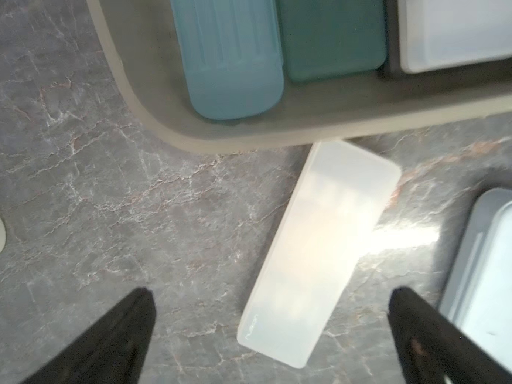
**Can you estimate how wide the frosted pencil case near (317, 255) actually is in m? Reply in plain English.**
That'd be about 0.071 m.

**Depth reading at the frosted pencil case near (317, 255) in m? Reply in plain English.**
About 0.209 m.

